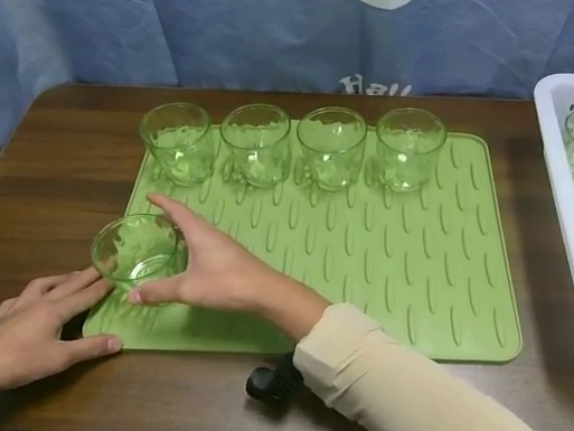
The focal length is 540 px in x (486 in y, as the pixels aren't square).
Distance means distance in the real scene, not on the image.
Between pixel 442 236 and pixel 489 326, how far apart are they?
0.371ft

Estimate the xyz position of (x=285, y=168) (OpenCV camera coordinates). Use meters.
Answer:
(-0.001, -0.059, 0.618)

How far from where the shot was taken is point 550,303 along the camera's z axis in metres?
0.504

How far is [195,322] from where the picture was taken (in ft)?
1.706

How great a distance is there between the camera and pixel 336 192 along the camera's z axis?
1.970 ft

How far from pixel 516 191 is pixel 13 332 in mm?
503

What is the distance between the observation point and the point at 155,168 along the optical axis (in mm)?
639

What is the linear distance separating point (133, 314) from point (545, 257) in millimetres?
409

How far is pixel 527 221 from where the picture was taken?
56.0 centimetres

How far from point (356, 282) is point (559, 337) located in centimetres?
19.6

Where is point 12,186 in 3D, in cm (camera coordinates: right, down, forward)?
(-31.4, -3.9, 65.7)

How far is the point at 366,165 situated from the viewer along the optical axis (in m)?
0.615

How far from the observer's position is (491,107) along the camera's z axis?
67.9cm

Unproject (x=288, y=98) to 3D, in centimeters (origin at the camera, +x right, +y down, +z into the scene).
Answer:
(0.2, -17.1, 70.7)

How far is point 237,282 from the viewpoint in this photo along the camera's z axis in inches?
16.80

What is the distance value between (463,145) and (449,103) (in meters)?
0.092

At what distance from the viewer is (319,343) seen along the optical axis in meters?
0.377
